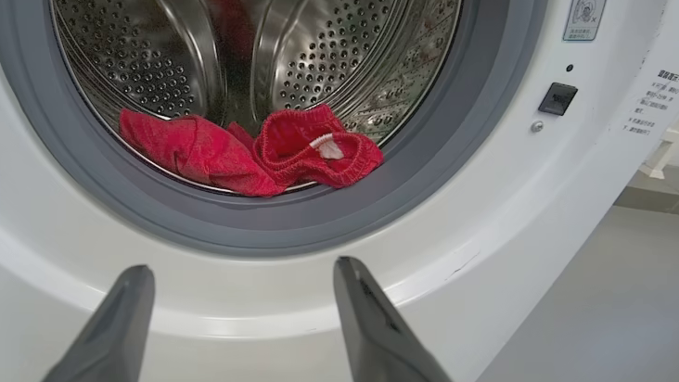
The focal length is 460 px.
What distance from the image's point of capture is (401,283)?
395 mm

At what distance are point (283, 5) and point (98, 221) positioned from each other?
373 mm

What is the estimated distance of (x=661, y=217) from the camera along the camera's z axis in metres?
1.430

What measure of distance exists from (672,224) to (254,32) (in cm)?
135.0

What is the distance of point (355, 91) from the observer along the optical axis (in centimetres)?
63.2

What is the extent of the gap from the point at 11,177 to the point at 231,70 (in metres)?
0.361

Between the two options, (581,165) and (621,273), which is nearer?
(581,165)

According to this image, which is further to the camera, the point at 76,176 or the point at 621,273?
the point at 621,273

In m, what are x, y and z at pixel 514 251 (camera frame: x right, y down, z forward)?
(0.137, 0.049, 0.393)

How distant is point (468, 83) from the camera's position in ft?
1.084

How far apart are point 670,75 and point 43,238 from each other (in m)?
0.431

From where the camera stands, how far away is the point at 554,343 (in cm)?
82.8

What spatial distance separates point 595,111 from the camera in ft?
1.136

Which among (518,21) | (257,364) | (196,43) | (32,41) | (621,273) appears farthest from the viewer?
(621,273)

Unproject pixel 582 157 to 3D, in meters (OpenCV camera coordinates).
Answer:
(0.171, -0.024, 0.359)

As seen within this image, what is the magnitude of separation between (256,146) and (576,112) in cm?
23.9

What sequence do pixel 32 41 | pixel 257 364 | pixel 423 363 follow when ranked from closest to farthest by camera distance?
1. pixel 423 363
2. pixel 32 41
3. pixel 257 364

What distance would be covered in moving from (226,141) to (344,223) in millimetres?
121

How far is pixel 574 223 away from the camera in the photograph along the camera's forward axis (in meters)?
0.395

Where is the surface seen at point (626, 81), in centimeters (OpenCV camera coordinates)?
(18.5, -7.2, 33.0)

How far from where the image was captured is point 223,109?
58.6cm

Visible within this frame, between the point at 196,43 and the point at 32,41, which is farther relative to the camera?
the point at 196,43

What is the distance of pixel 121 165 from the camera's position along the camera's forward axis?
0.287 m
